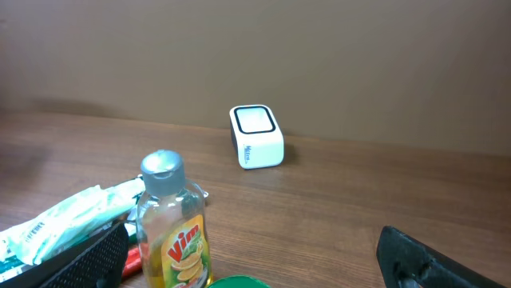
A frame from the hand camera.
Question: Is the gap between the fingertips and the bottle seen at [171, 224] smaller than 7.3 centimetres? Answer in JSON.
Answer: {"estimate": false}

